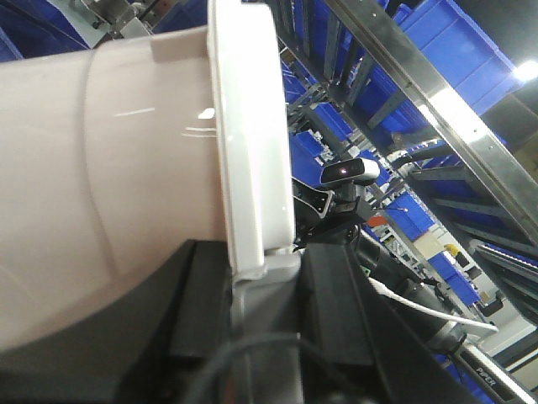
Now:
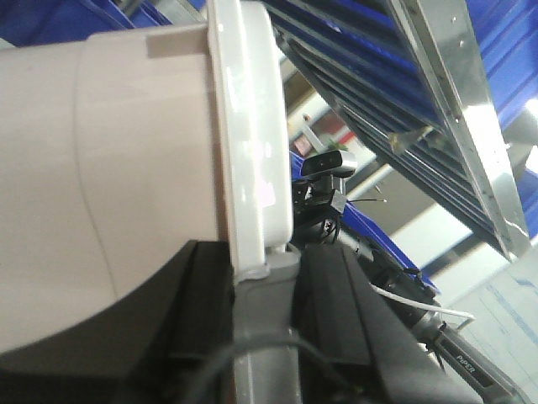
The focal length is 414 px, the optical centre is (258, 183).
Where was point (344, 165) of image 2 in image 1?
[366, 173]
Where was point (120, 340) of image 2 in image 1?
on the gripper
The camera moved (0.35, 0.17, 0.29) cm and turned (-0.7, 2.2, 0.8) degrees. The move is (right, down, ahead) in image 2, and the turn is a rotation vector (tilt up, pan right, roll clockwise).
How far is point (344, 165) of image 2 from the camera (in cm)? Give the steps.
Same point in image 1: (366, 173)
Lens distortion: small
Without the rotation = (366, 173) rotated by (0.7, -2.2, -0.8) degrees = (349, 167)
Parallax in x = 349 - 344 = 5 px, too small to triangulate
Depth: about 58.5 cm
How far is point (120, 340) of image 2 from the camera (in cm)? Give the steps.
Same point in image 1: it moves with the camera, so can't triangulate
Depth: about 6.7 cm
